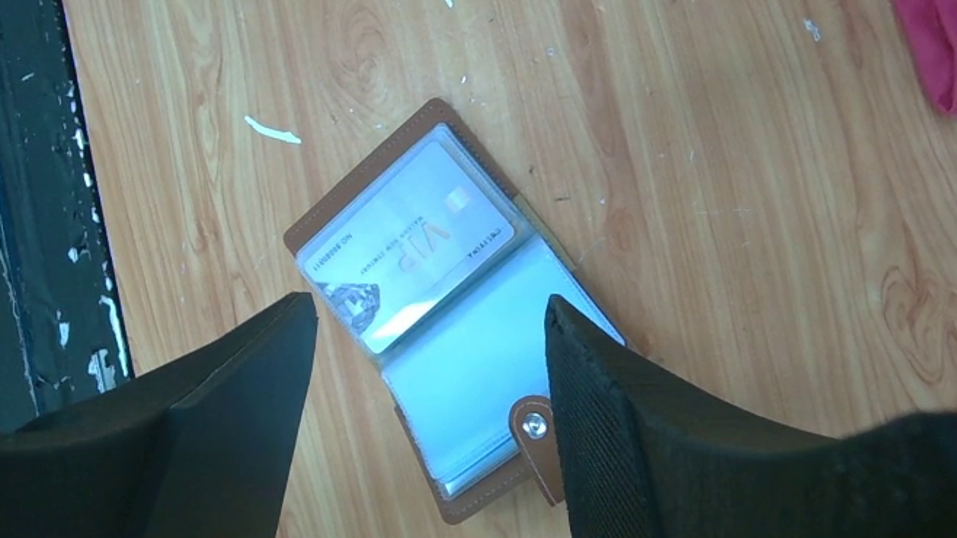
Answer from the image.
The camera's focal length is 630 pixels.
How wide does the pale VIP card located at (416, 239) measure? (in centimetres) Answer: About 5.4cm.
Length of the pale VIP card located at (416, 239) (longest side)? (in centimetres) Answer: About 8.6cm.
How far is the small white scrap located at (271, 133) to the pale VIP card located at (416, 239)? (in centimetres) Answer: About 9.7cm.
